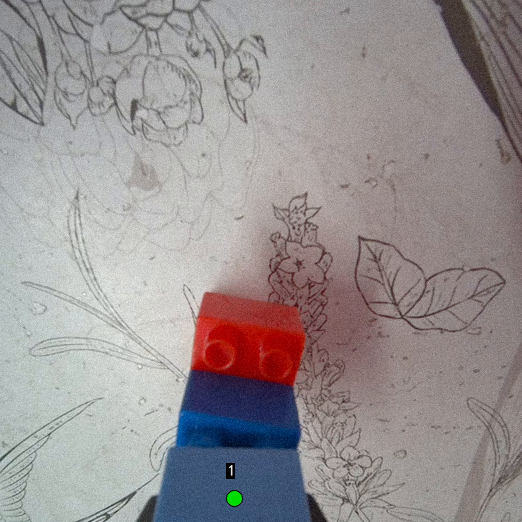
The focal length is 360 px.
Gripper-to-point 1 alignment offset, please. 0.0 centimetres right, 2.1 centimetres up
